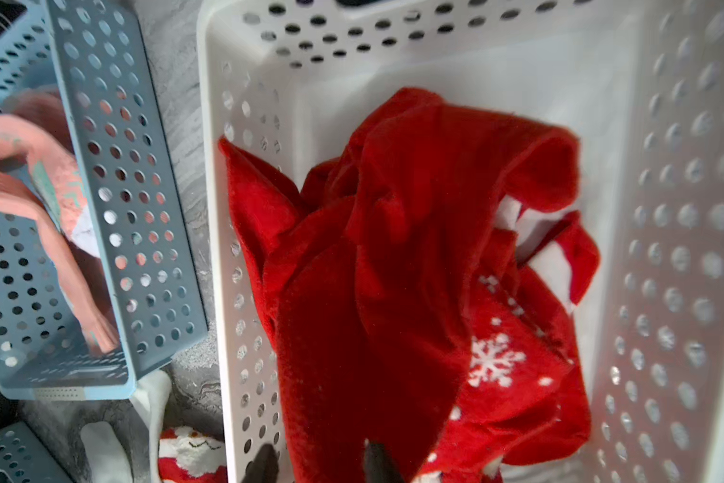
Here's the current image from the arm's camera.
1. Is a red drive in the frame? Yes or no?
no
2. Looking at the wrist camera feed, what's the up/down separation between the white basket @ x=697, y=248 and the gripper's pointing line?
up 46 mm
